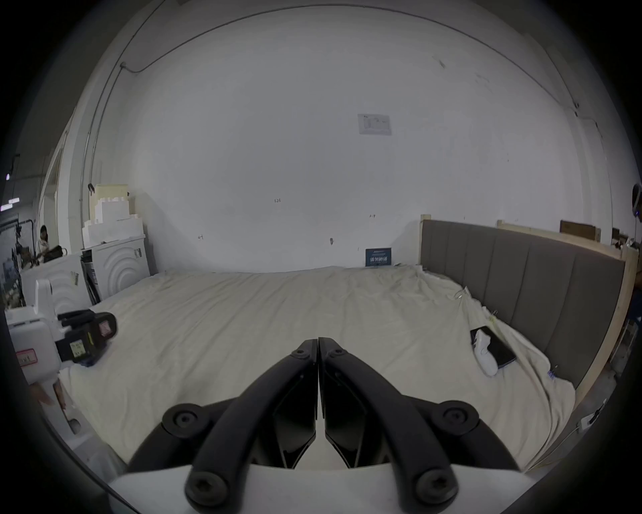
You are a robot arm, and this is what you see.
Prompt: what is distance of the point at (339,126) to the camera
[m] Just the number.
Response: 1.057

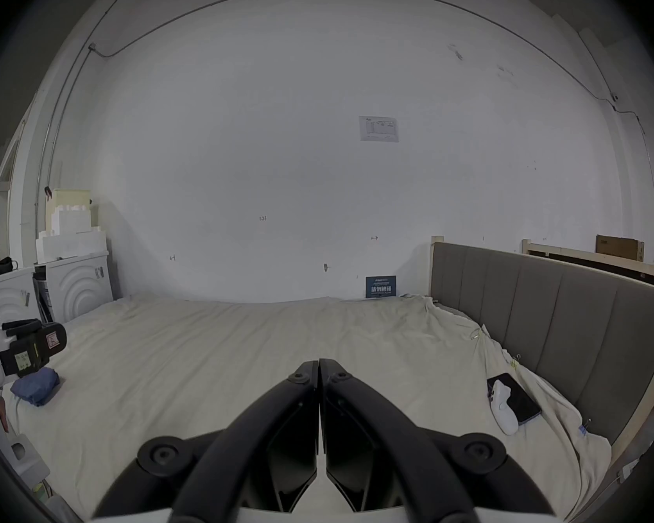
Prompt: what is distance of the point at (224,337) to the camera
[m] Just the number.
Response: 0.726

